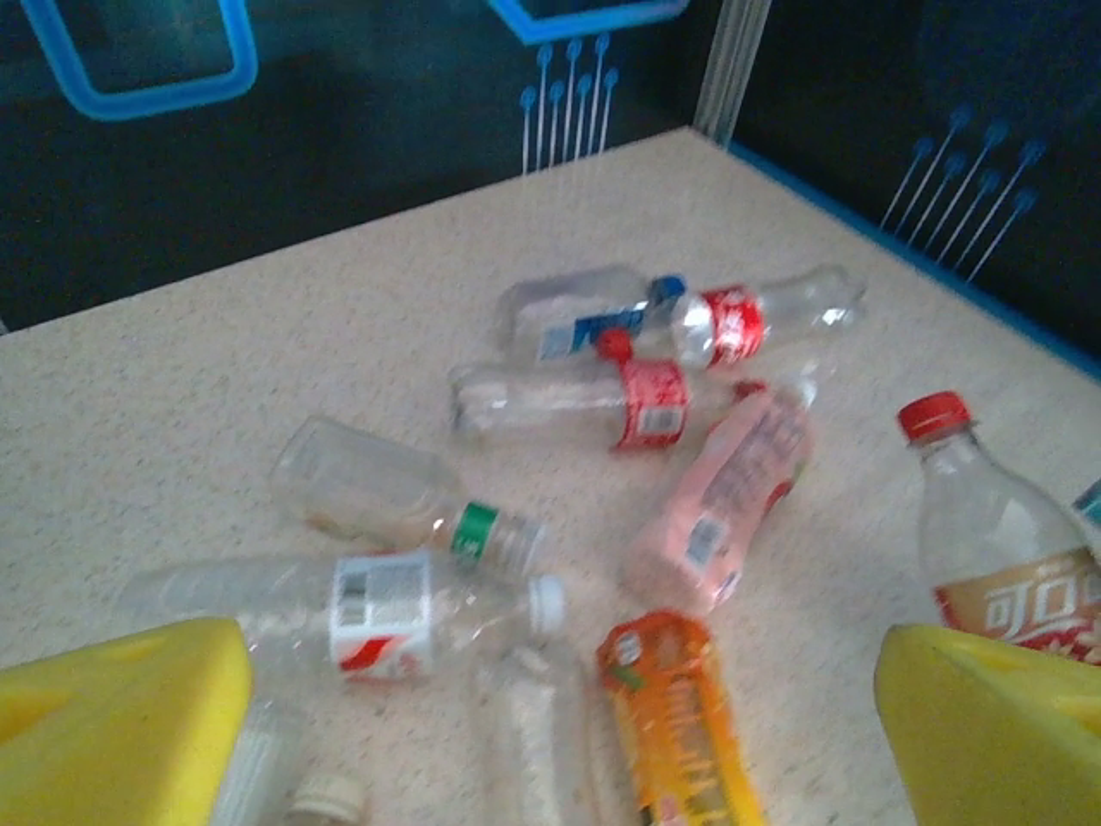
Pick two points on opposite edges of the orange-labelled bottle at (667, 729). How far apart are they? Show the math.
Actual span ≈ 5.5 cm
Opposite edges: (624, 742), (732, 712)
Span in pixels = √((732 − 624)² + (742 − 712)²) = 112 px
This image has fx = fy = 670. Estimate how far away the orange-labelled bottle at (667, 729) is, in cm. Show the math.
Depth = focal length × actual span / span in pixels = 670 × 5.5 / 112 = 32.9 cm
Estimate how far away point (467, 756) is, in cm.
35.1
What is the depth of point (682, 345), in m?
0.525
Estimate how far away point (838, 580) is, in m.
0.438
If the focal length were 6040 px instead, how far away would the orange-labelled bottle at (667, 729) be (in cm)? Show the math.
Depth = focal length × actual span / span in pixels = 6040 × 5.5 / 112 = 296.6 cm
